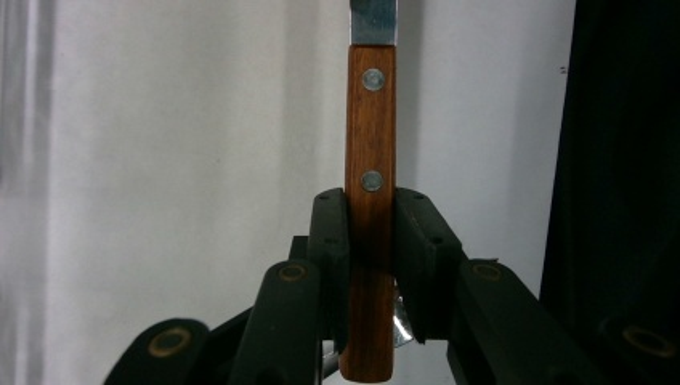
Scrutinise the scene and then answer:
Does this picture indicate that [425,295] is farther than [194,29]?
No

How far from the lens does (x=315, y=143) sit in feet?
0.49

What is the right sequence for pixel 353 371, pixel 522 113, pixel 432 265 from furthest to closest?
1. pixel 522 113
2. pixel 353 371
3. pixel 432 265

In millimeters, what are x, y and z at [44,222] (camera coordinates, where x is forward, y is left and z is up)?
(154, 132, -13)

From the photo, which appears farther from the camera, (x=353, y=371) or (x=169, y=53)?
(x=169, y=53)

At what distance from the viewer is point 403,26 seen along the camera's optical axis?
14.5 centimetres

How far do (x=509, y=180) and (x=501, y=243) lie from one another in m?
0.03

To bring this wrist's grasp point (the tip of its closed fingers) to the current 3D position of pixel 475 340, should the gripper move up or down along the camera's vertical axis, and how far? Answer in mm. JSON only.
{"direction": "down", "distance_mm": 19}

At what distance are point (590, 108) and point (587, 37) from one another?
3.0 cm

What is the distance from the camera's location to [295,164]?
0.15m

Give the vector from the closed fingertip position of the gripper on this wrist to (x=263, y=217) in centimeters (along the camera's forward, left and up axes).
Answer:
(3.8, 4.3, -0.3)

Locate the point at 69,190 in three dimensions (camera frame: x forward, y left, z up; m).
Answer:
(0.153, 0.120, 0.001)

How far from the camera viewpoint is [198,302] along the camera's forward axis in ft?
0.50

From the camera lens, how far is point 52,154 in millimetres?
153

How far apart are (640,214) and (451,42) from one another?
5.26 inches

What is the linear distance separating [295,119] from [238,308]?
8.7 cm

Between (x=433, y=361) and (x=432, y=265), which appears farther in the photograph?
(x=433, y=361)

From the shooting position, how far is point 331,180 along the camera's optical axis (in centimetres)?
14.9

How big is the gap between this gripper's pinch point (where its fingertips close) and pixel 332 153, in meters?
0.04

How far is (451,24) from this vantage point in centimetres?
14.4

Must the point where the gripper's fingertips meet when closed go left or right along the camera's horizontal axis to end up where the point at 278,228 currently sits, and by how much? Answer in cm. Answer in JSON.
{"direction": "left", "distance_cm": 3.6}

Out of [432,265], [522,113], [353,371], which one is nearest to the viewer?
[432,265]

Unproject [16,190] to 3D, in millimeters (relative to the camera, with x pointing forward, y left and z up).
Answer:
(154, 144, 1)

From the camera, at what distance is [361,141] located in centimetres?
8.4

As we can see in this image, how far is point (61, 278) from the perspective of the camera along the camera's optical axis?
0.509 ft

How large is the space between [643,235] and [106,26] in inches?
10.85

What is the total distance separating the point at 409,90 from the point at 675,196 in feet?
0.47
